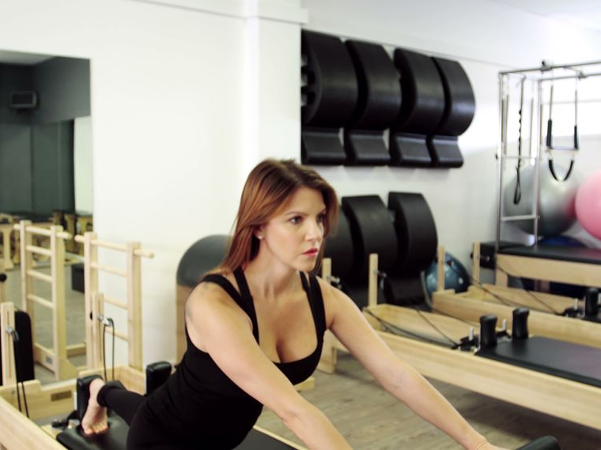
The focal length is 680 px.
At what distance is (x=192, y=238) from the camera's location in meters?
3.99

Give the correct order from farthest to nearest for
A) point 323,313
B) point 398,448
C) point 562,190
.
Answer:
1. point 562,190
2. point 398,448
3. point 323,313

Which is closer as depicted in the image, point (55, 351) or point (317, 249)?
point (317, 249)

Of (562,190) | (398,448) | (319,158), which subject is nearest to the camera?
(398,448)

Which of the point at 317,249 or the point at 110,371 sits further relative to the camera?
the point at 110,371

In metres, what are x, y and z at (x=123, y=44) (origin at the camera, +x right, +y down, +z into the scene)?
(-0.94, -0.96, 3.61)

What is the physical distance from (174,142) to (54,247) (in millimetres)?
904

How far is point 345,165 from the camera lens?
4.77 m

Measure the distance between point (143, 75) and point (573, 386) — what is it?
103 inches

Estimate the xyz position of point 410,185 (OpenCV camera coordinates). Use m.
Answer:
(0.85, -0.31, 5.29)

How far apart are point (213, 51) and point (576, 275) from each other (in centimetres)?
292

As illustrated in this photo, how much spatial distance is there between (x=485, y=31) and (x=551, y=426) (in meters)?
3.73

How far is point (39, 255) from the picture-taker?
3.61m

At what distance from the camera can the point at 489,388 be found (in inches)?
115

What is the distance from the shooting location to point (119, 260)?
3667 millimetres

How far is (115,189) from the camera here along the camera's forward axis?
11.9 ft

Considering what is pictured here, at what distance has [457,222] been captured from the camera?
227 inches

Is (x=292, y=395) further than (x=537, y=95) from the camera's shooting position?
No

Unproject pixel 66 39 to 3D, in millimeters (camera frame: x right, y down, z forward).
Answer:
(-1173, -930, 3410)

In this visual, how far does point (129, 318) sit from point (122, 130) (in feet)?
3.69

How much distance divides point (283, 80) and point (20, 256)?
185cm

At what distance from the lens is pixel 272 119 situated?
4205 millimetres

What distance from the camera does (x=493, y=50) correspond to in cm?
584
